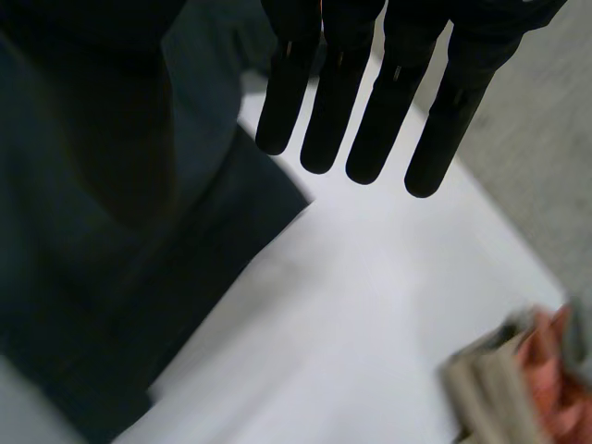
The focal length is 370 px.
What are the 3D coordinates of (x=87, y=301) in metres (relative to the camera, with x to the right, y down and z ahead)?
(-0.115, 0.046, 0.203)

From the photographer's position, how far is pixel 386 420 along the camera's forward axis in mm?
265

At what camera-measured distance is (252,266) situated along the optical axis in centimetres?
26.5

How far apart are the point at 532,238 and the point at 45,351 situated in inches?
24.15

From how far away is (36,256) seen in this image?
0.643ft

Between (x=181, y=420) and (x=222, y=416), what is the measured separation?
0.078 ft

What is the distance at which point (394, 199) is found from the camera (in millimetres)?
395

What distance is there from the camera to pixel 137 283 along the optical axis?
0.22 m

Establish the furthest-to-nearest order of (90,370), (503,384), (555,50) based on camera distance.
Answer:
(555,50), (503,384), (90,370)

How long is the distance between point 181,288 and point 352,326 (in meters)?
0.14

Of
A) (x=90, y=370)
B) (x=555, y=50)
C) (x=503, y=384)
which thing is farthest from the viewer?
(x=555, y=50)

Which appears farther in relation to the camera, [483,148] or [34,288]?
[483,148]

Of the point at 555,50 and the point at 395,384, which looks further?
the point at 555,50

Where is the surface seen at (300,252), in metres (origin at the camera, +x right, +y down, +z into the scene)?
(0.006, 0.026, 0.290)

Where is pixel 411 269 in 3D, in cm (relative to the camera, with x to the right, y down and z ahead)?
(11.4, 4.9, 35.2)

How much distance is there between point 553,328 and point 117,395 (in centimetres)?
35.3

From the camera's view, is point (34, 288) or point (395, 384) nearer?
point (34, 288)

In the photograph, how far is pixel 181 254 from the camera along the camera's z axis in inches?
9.46

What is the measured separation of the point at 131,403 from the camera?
194mm

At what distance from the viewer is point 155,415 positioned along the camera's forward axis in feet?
0.65

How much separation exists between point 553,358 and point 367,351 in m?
0.16

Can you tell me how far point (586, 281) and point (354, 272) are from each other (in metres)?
0.42

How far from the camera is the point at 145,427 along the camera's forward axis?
0.19m
